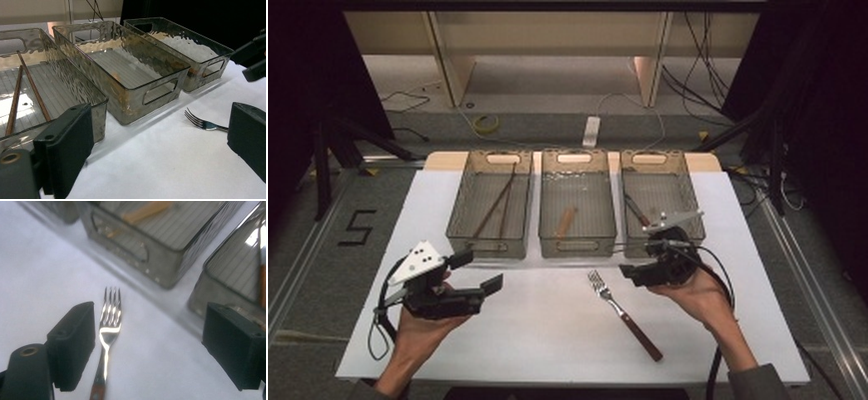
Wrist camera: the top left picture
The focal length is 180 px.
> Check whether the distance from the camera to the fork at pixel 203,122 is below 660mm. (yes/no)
yes
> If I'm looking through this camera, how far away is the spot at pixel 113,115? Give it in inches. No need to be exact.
The spot at pixel 113,115 sits about 12in away.
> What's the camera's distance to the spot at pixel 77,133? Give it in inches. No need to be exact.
The depth is 3in.
